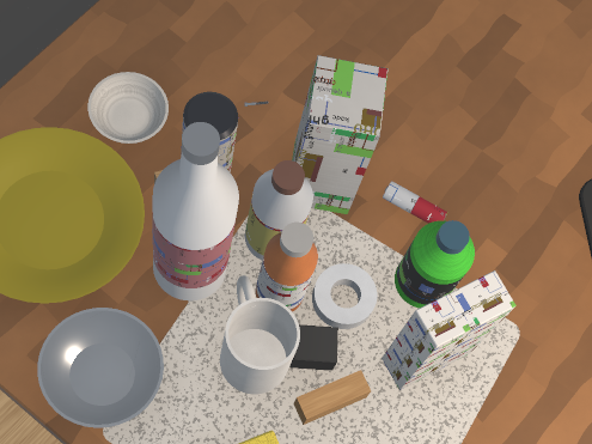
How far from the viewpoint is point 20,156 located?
47.22 inches

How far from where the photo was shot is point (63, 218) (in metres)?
1.188

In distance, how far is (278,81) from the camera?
1281 mm

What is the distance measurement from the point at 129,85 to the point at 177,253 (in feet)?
0.883

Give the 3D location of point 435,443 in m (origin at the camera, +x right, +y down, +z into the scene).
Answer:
(0.142, 0.225, 1.148)

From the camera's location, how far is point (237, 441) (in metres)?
1.126

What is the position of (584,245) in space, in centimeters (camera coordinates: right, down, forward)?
(31.9, 2.6, 125.1)

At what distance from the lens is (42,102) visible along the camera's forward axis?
1.238 m

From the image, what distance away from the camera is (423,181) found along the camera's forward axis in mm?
1257

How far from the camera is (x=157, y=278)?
3.830 ft

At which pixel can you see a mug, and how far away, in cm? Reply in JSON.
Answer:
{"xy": [257, 341], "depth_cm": 116.2}

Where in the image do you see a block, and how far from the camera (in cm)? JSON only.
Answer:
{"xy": [316, 348], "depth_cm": 113.5}

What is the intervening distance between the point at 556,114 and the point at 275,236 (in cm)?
41.3

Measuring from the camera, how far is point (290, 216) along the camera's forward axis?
1.092 meters
